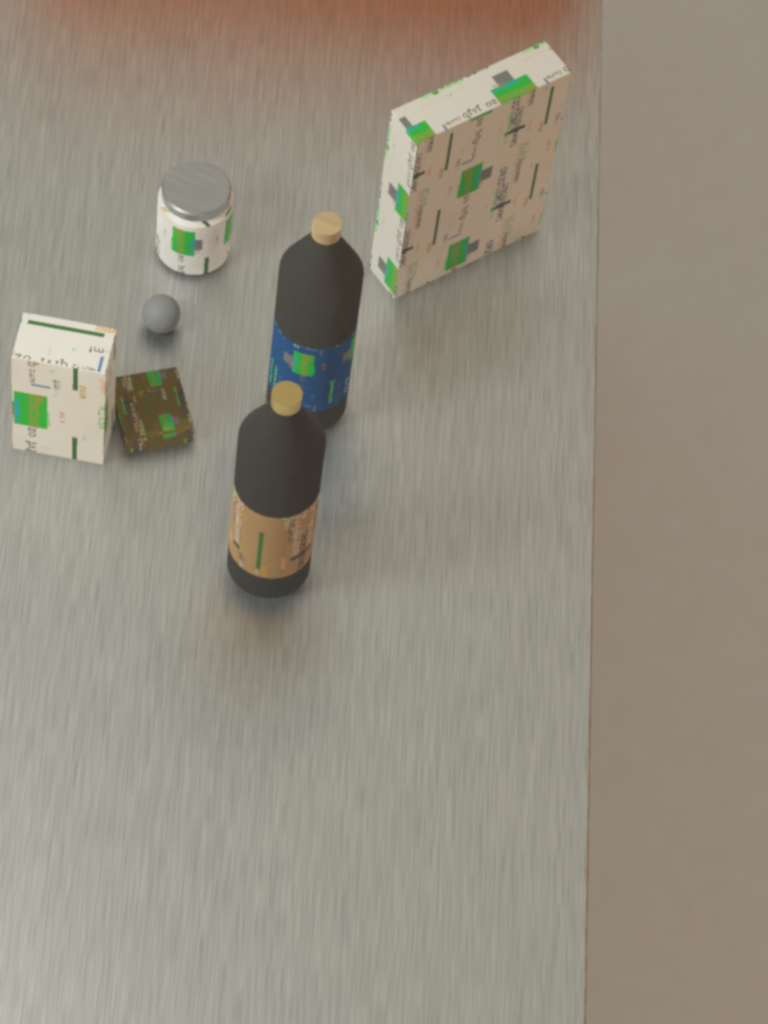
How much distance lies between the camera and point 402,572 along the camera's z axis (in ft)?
11.086

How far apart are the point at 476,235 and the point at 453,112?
0.231m

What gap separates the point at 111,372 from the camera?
3334mm

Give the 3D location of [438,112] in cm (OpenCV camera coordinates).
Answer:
(5.7, -42.0, 336.7)

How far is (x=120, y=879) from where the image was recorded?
10.359 ft

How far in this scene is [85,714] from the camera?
325.4cm

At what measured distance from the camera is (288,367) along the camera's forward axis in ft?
11.079

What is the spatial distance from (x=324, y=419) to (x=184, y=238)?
25.8 cm

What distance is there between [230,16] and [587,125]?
1.446 ft

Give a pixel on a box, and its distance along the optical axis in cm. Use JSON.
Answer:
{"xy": [468, 168], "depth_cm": 344.4}

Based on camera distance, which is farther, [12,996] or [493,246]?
[493,246]

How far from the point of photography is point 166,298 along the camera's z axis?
349.4cm

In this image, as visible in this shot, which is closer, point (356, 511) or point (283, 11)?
point (356, 511)

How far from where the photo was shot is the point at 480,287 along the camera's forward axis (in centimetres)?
359.2

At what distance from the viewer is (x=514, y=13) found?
150.29 inches

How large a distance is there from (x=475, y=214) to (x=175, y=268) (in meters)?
0.338

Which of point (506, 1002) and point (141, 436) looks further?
point (141, 436)

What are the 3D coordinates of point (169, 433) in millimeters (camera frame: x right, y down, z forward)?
(-229, -84, 3419)
